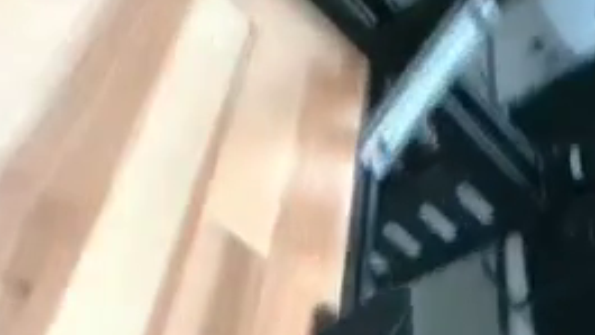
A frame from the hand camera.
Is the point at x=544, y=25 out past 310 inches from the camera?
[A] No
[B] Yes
A
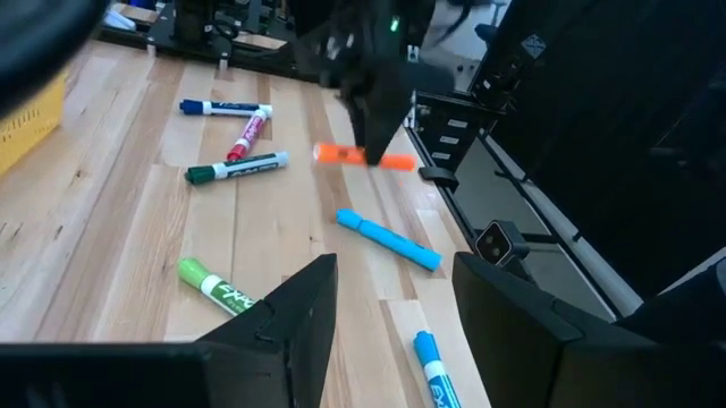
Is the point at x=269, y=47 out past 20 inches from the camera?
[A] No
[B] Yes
B
